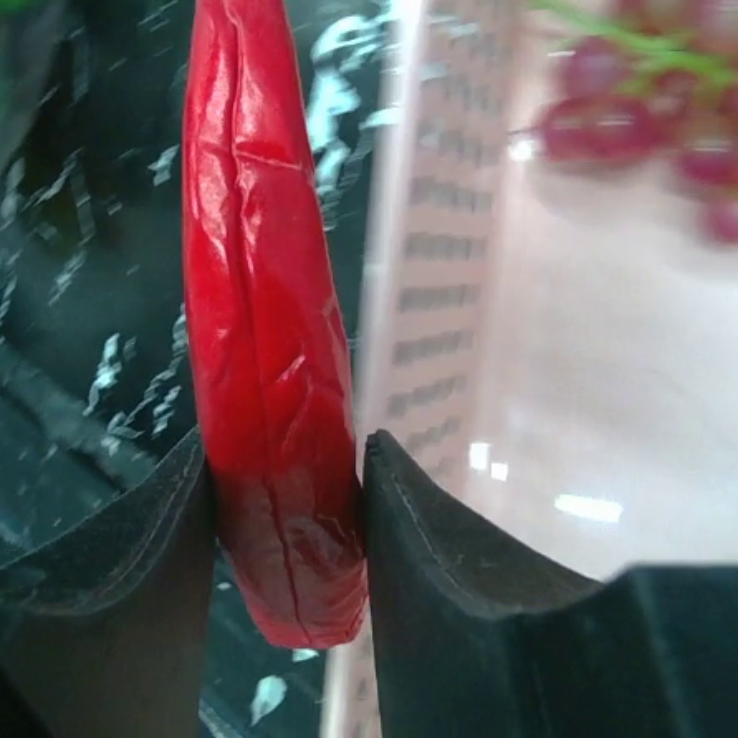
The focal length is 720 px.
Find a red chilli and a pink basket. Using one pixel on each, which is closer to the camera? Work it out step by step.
Red chilli: pixel (262, 275), depth ~ 10.5 cm
Pink basket: pixel (659, 359), depth ~ 22.7 cm
Compare the depths: 10.5 < 22.7
Answer: red chilli
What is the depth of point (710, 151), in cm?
18.6
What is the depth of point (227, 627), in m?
0.34
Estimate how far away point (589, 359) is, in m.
0.24
